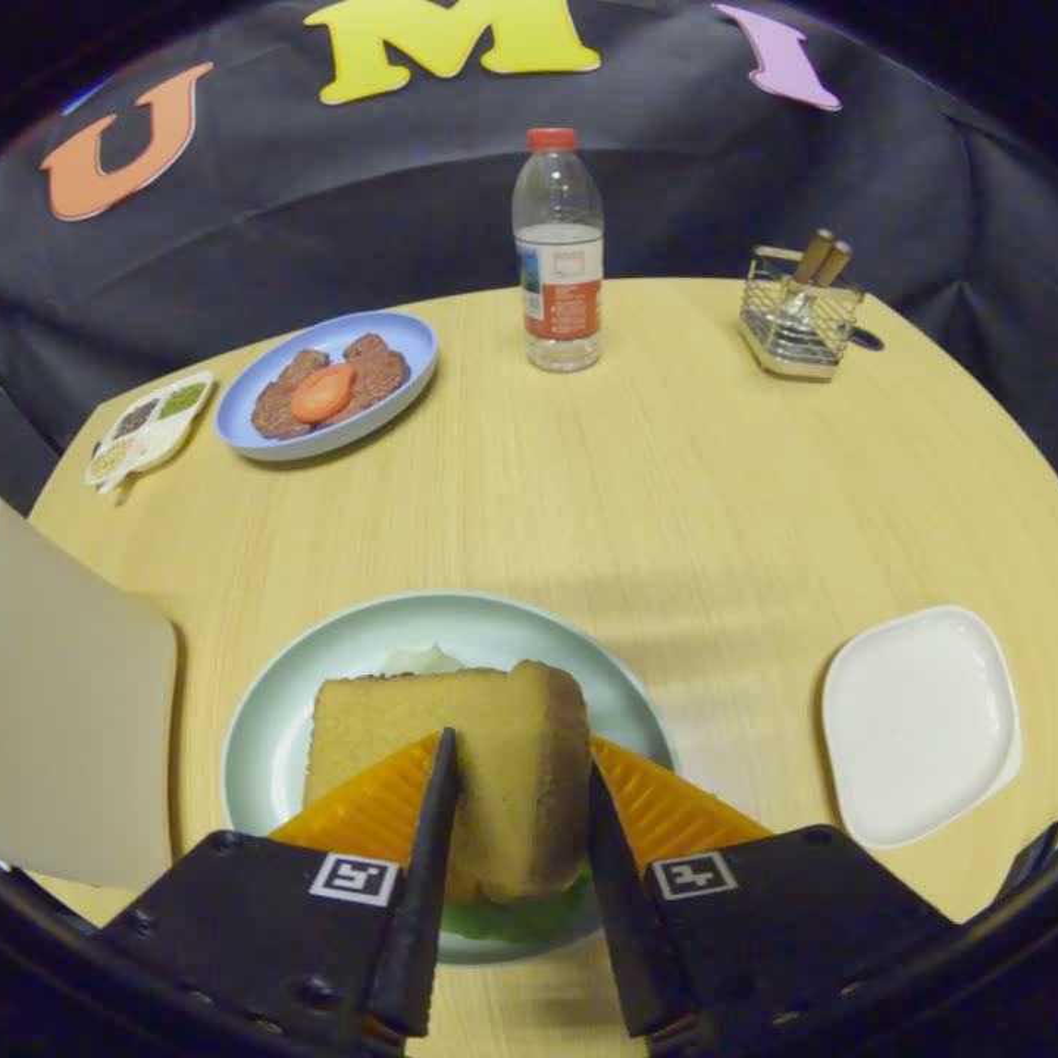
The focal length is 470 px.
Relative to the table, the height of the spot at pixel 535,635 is 0.7 inches.
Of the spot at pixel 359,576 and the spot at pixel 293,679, the spot at pixel 293,679 is higher.
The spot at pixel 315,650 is 0.9 inches above the table.
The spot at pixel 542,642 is 0.7 inches above the table.
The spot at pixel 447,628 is 0.6 inches above the table.
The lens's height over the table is 8.7 inches.
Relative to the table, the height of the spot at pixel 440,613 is 0.9 inches.
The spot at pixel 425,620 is 0.8 inches above the table.
